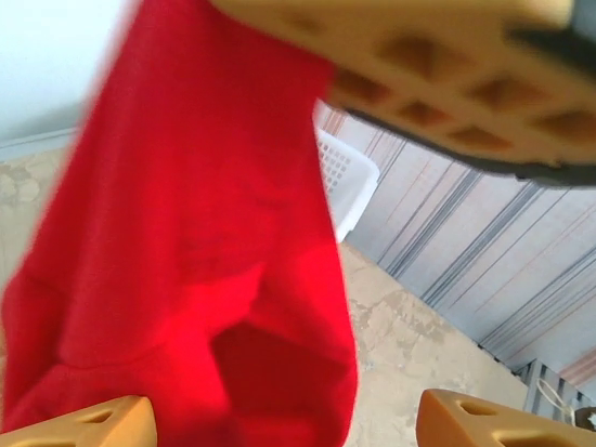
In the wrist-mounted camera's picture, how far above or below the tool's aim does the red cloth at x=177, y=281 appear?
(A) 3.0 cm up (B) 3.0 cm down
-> (A)
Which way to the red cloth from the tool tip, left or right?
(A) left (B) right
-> (A)
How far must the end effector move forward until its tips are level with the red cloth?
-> 0.6 cm.
